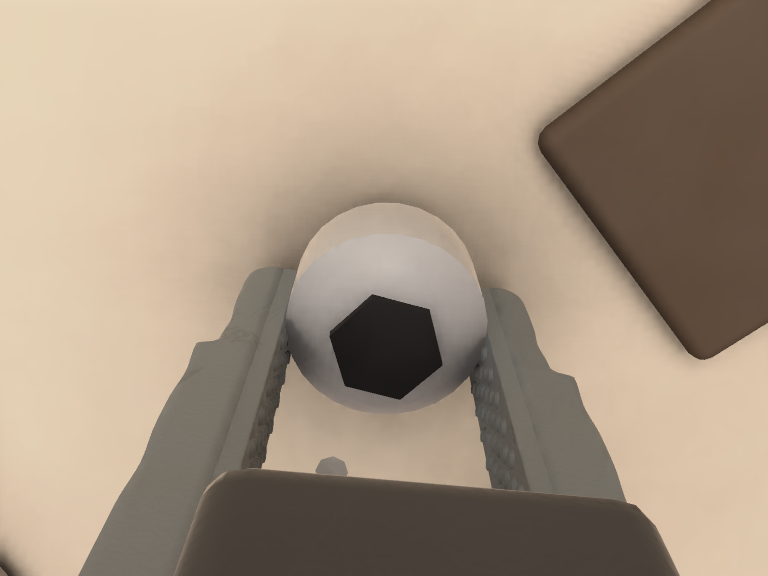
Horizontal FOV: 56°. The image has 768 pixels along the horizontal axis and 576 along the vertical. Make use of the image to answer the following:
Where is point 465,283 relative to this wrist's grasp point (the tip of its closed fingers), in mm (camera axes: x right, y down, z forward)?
(16, -6, -31)

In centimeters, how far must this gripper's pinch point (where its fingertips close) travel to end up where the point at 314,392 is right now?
3.4

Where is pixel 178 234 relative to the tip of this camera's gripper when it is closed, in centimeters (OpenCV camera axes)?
(-4.8, -1.8, 0.2)

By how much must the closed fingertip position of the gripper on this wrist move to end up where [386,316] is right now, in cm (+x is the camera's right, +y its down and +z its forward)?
(0.1, 0.0, -3.7)

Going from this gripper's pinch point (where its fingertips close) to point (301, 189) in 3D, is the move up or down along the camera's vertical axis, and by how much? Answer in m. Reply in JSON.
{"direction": "up", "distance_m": 0.028}

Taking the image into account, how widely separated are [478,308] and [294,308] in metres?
0.04

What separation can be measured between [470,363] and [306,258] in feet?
0.13

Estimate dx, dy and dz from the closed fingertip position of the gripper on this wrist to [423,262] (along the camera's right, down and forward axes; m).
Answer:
(0.007, -0.010, -0.034)

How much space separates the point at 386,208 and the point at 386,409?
0.04m

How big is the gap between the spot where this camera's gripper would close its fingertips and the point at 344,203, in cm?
2.6

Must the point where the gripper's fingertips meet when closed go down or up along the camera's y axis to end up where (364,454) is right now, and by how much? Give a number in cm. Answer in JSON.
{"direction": "down", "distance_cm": 4.0}

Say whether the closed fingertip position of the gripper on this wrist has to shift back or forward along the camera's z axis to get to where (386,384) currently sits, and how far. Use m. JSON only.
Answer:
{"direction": "back", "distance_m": 0.032}

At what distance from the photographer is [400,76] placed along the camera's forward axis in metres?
0.16

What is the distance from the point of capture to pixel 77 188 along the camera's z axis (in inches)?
6.52

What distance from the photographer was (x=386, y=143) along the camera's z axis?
6.36 inches

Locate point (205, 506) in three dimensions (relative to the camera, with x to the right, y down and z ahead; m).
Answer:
(-0.011, 0.014, 0.046)

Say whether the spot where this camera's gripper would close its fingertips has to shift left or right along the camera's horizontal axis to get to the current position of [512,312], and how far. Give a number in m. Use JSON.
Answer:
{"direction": "right", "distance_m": 0.027}

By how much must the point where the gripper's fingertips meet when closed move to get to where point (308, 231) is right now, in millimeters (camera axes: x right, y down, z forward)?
(-18, -18, 1)

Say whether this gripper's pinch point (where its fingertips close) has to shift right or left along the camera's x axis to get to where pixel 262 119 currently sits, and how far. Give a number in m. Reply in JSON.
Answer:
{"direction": "left", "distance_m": 0.027}

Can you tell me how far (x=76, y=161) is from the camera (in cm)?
16.3
